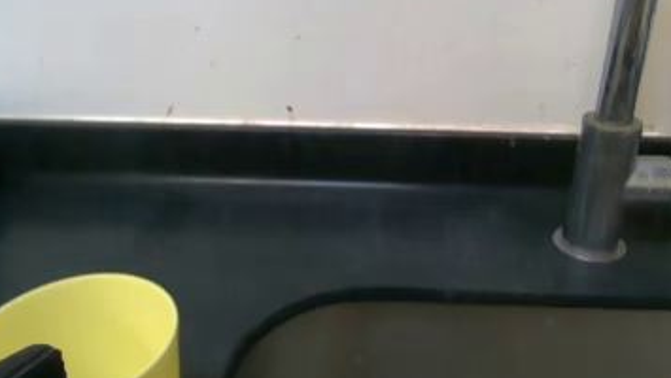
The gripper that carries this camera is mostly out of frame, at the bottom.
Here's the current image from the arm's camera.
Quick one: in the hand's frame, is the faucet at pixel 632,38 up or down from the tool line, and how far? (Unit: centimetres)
Down: 2.6 cm.
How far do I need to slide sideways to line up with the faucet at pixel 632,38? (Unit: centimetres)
Right: 14.5 cm.
